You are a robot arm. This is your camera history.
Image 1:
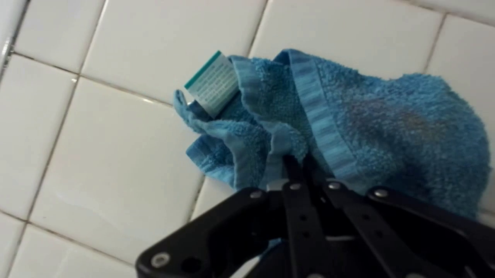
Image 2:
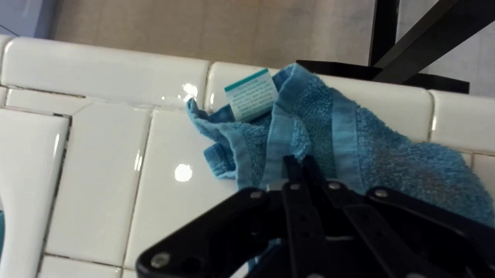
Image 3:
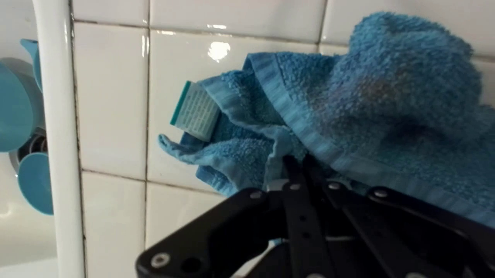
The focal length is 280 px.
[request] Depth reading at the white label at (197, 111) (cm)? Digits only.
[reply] 17
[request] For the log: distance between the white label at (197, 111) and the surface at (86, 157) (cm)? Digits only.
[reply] 11
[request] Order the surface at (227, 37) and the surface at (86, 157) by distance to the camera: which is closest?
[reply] surface at (227, 37)
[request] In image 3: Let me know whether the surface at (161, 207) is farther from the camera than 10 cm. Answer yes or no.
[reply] Yes
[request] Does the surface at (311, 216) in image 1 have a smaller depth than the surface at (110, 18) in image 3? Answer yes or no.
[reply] Yes
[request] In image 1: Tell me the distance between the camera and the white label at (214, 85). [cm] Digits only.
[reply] 17
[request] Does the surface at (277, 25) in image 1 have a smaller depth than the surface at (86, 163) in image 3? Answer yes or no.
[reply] Yes
